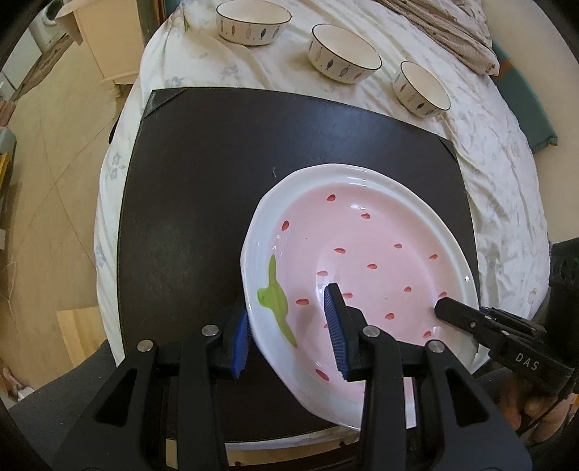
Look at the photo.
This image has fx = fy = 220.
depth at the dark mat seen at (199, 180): 0.19 metres
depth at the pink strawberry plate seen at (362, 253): 0.15 metres
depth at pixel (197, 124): 0.20 metres
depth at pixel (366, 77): 0.25 metres
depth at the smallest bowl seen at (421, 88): 0.30 metres
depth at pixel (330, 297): 0.10 metres
